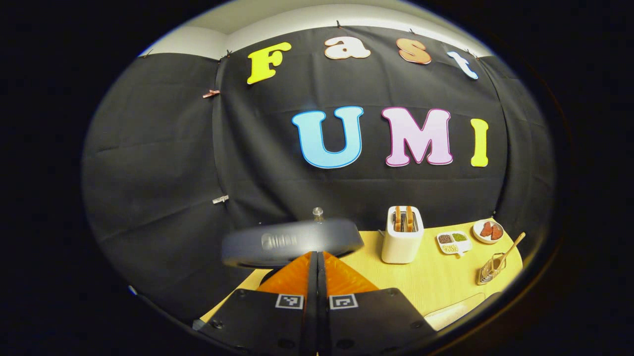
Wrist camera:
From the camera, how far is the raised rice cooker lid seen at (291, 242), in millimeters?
The raised rice cooker lid seen at (291, 242) is at a depth of 155 mm.
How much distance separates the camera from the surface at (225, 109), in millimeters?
The surface at (225, 109) has a depth from the camera of 760 mm.
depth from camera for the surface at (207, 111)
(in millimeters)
The z-distance from the camera to the surface at (207, 111) is 698 mm.
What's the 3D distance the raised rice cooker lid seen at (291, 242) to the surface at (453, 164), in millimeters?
The raised rice cooker lid seen at (291, 242) and the surface at (453, 164) are 835 mm apart.
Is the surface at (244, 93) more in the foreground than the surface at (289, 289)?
No
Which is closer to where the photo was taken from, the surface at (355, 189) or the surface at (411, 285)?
Of the surface at (355, 189) and the surface at (411, 285), the lower depth value goes to the surface at (411, 285).
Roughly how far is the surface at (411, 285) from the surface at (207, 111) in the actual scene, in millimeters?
The surface at (207, 111) lies at a distance from the surface at (411, 285) of about 1337 mm.
